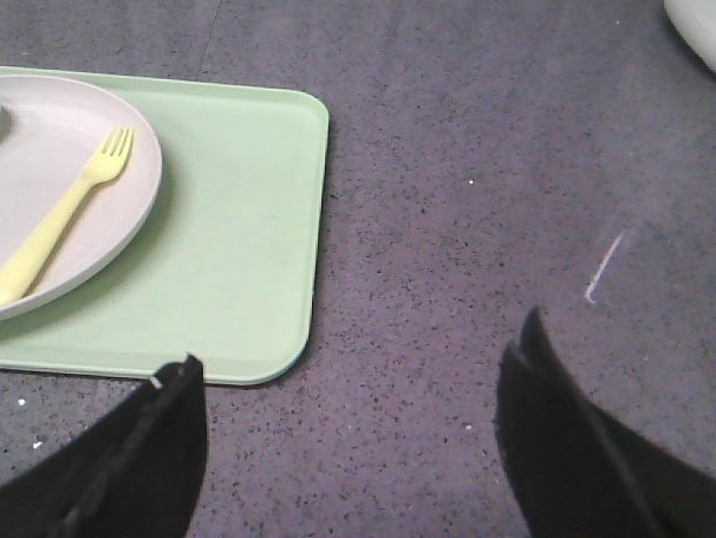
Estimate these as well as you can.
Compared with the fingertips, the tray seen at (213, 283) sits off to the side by 0.079 m left.
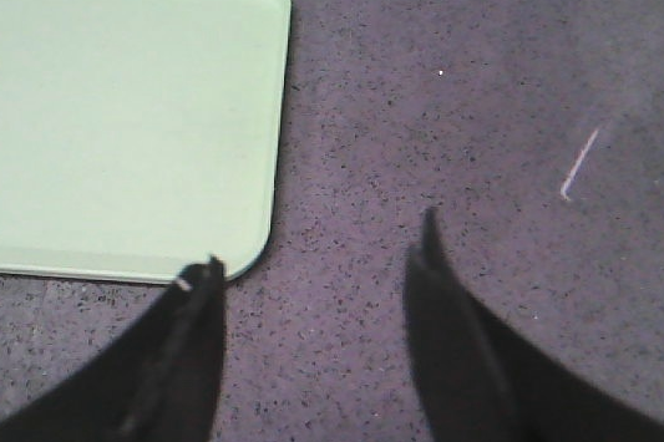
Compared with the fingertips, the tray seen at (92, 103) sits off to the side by 0.136 m left.
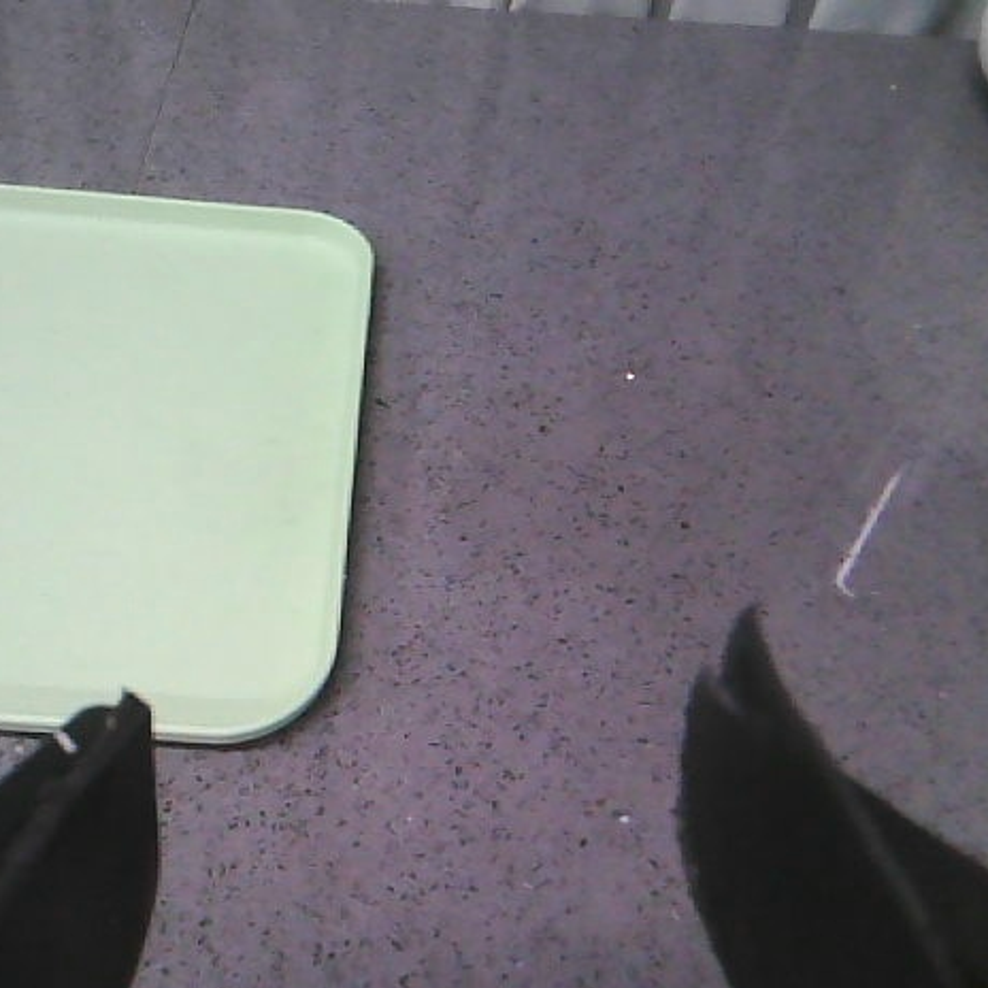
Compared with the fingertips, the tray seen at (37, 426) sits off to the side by 0.136 m left.
